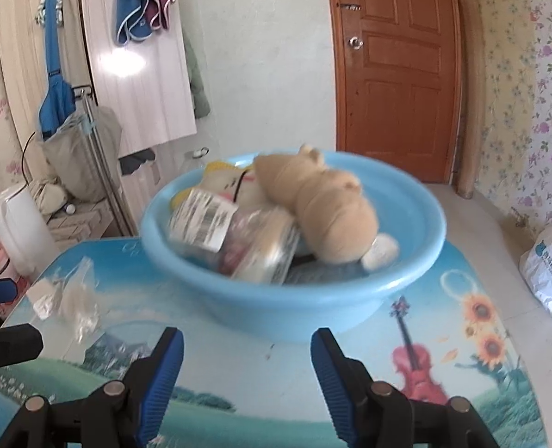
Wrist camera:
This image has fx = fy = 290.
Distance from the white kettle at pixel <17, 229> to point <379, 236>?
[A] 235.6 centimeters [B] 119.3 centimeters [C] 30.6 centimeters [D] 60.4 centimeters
D
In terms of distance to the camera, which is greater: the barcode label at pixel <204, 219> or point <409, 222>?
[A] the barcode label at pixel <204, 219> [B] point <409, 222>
B
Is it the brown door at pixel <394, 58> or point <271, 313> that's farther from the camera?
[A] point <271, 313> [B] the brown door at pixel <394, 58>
B
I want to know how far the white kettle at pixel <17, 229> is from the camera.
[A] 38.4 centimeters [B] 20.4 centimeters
A
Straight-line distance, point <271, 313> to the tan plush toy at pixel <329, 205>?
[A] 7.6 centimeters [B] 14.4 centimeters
A
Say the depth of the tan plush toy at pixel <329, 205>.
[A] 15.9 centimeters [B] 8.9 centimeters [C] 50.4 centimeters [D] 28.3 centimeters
A
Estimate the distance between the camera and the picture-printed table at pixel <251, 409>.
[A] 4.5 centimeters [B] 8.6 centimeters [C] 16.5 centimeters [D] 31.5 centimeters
C
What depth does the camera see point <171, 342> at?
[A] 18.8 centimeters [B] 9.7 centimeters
B
